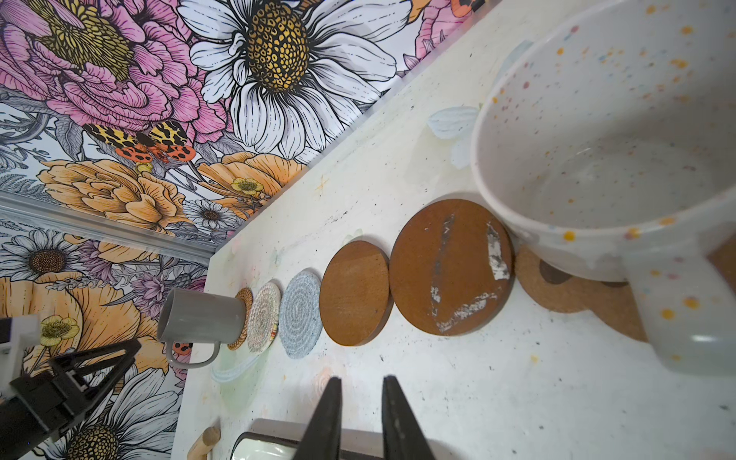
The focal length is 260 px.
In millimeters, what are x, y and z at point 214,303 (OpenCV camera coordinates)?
(-250, 97, 443)

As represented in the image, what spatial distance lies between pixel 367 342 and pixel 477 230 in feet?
0.481

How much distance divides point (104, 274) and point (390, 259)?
2.482 feet

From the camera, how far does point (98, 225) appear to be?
24.86 inches

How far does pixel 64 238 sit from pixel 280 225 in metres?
0.552

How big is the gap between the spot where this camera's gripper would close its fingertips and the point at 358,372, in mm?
184

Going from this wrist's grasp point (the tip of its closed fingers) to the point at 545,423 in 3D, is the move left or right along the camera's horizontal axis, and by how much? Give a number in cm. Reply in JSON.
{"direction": "right", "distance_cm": 11.2}

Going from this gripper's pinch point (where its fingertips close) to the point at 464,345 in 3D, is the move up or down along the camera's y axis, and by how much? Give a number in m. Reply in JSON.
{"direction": "down", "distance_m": 0.023}

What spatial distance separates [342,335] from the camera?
0.278 metres

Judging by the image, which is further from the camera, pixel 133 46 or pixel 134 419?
pixel 134 419

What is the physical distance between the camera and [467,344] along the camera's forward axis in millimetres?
197

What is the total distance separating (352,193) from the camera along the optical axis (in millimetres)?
352

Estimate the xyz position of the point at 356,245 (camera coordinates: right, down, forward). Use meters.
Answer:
(-0.005, 0.003, 0.300)

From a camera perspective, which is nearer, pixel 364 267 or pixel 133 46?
pixel 364 267

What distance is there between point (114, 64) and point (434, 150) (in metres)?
0.423

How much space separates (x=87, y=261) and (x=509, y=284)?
2.863 ft

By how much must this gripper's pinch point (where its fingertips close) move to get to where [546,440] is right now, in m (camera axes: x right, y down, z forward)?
(0.111, 0.059, 0.058)

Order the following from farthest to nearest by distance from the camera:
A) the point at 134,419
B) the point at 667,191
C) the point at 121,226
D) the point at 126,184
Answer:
the point at 121,226 → the point at 134,419 → the point at 126,184 → the point at 667,191

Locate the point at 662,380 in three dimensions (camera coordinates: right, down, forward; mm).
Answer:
(151, 64, 129)

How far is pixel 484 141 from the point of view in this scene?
0.124 metres

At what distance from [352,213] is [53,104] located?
0.468 metres

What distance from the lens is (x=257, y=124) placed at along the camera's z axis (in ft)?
1.392

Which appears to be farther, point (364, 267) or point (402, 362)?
point (364, 267)

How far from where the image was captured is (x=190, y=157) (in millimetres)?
480

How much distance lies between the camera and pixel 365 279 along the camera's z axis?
0.275m

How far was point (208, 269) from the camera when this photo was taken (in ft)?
2.416

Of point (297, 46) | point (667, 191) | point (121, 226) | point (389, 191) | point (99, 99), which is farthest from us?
point (121, 226)
